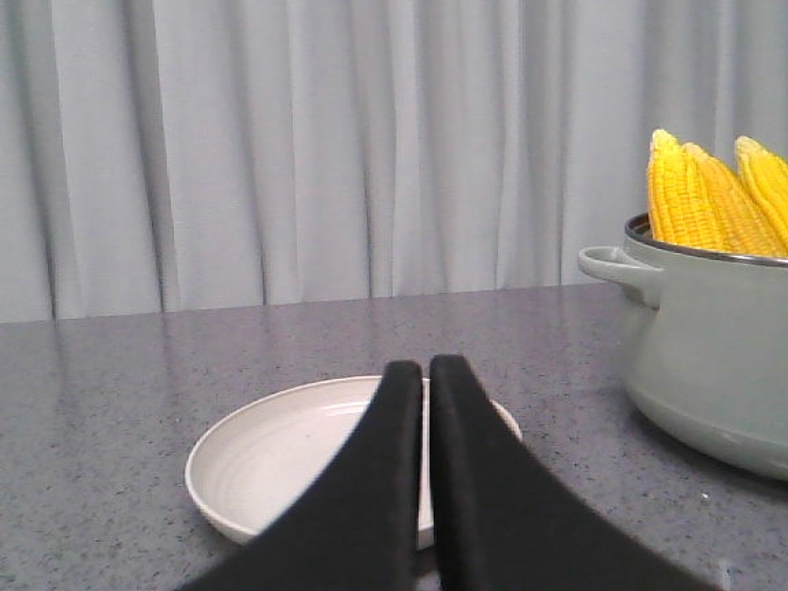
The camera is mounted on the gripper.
Q1. In the frame, is the white plate at (260, 457) to the right or to the left of the pot at (749, 350)?
A1. Left.

Q2. Which vertical direction in the frame gets the white plate at (260, 457) over to the pot at (749, 350)?
A2. Up.

